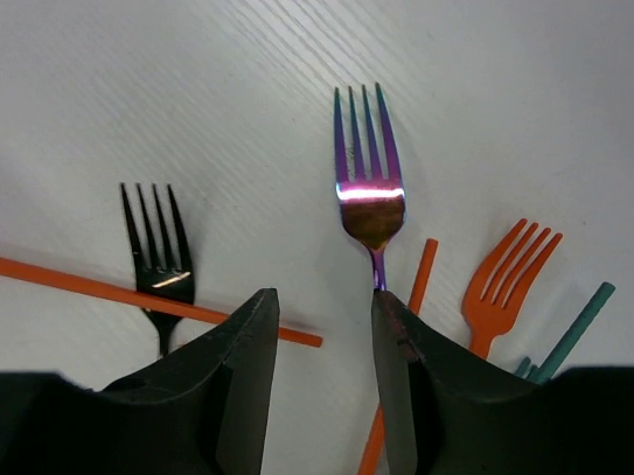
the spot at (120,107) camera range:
17.5 cm.
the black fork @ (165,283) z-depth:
18.3 cm.
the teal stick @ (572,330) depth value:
18.5 cm.
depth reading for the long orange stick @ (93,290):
18.2 cm.
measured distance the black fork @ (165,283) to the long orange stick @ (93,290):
2.8 cm.
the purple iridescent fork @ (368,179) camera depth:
17.6 cm.
